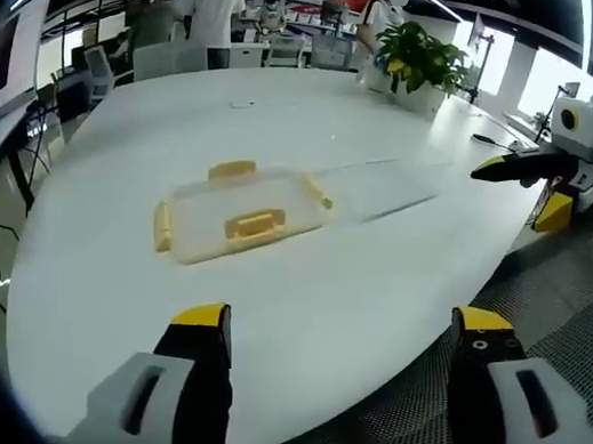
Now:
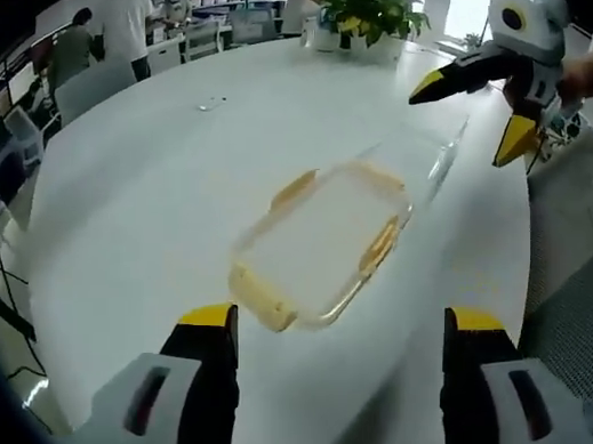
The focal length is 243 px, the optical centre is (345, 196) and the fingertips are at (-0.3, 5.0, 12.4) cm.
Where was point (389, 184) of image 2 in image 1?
[316, 198]
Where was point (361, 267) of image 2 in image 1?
[228, 235]
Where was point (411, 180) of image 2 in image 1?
[346, 204]
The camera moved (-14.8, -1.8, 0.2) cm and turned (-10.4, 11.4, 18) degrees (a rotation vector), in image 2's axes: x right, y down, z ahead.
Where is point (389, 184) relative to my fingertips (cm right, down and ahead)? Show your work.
Match in image 1: (316, 198)
Lens distortion: small
Without the rotation = (316, 198) rotated by (10.4, -11.4, -18) degrees = (260, 170)
Shift in x = 260 - 389 = -129 px
Pixels from centre = 260 - 345 = -85 px
Depth = (focal length · move right - pixels from centre · move ahead) / shift = (243 · (-14.8) - (-85) · 0.2) / (-129) = (-3596.4 - (-17)) / (-129) = -3579.4 / (-129) = 27.7 cm
Right of the camera = (x - centre x) · depth / focal length = (389 - 345) · 27.7 / 243 = 5.0 cm
Down from the camera = (y - centre y) · depth / focal length = (184 - 196) · 27.7 / 243 = -1.4 cm
From the fingertips = (right, down, depth) - fingertips = (5.0, -1.4, 27.7) - (-0.3, 5.0, 12.4) = (5.3, -6.4, 15.3) cm
Would the fingertips close on that exact spot? no
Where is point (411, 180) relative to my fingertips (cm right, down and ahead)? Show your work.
Match in image 1: (346, 204)
Lens distortion: small
Without the rotation = (346, 204) rotated by (10.4, -11.4, -18) degrees = (293, 167)
Shift in x = 293 - 411 = -118 px
Pixels from centre = 293 - 345 = -52 px
Depth = (focal length · move right - pixels from centre · move ahead) / shift = (243 · (-14.8) - (-52) · 0.2) / (-118) = (-3596.4 - (-10.4)) / (-118) = -3586 / (-118) = 30.4 cm
Right of the camera ≈ 8.6 cm
Down from the camera ≈ -2.0 cm
From the fingertips = (right, down, depth) - fingertips = (8.6, -2.0, 30.4) - (-0.3, 5.0, 12.4) = (8.9, -7.0, 18.0) cm
Would the fingertips close on that exact spot? no
